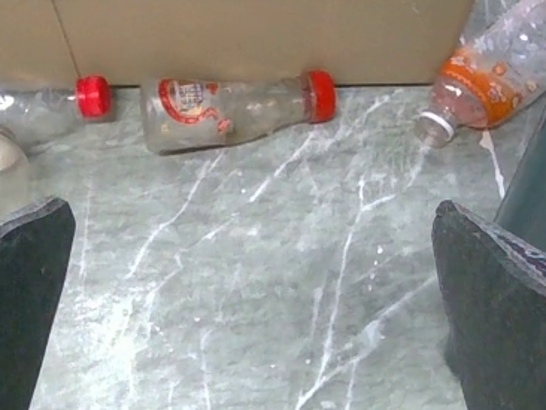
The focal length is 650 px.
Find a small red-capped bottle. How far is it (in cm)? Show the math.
Position in the image: (202, 115)
Edges: (144, 117), (334, 106)
Size in pixels = sqrt((334 - 144)^2 + (117 - 106)^2) = 190 px
Real size ≈ 14.9 cm
Distance from the camera = focal length * real size / size in pixels = 650 * 14.9 / 190 = 51.0 cm
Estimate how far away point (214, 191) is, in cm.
49.1
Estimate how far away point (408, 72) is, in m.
0.534
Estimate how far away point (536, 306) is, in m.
0.089
